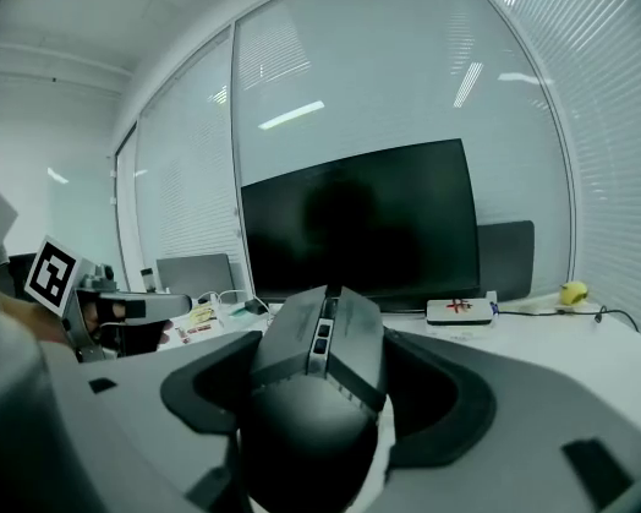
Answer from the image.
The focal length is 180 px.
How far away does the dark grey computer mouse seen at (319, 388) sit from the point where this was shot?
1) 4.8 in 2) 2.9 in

2

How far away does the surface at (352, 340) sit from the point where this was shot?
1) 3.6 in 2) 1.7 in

1

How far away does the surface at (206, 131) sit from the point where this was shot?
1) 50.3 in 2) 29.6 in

2

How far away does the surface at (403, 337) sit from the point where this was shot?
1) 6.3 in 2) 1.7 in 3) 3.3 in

3

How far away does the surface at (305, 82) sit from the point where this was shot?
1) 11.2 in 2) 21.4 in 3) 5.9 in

2

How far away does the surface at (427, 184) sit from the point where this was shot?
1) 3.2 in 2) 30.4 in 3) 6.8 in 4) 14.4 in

4

